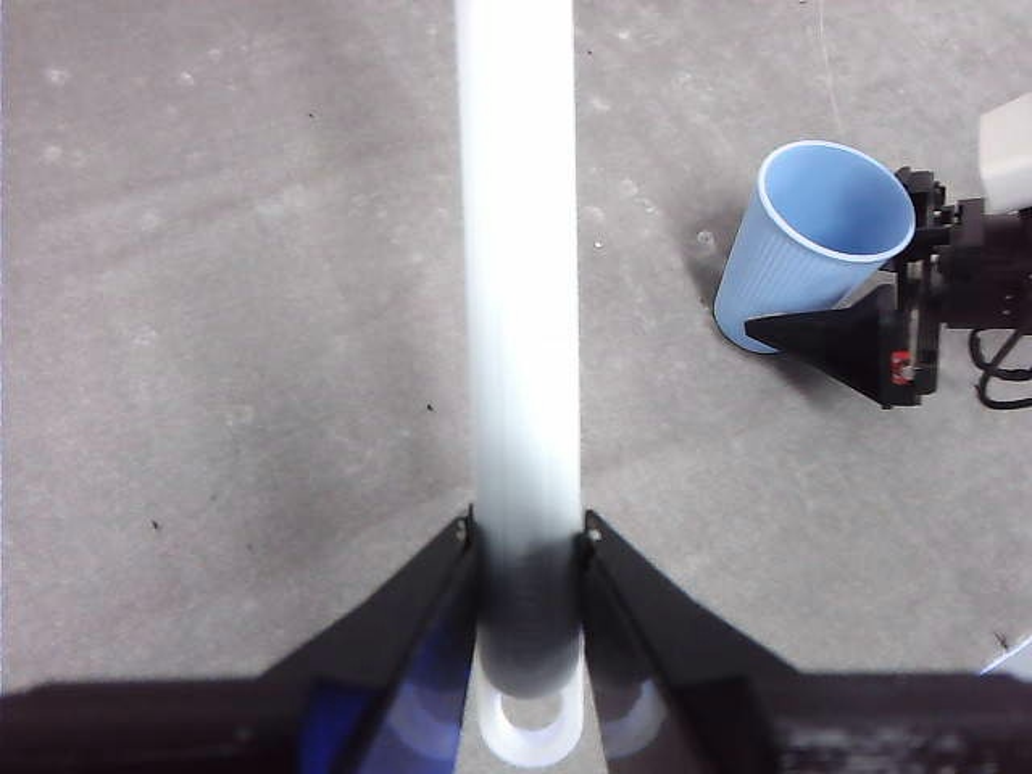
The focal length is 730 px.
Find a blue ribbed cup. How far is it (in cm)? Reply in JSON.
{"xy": [829, 216], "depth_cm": 44.2}
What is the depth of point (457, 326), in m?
0.44
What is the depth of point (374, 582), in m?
0.36
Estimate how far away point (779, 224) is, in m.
0.38
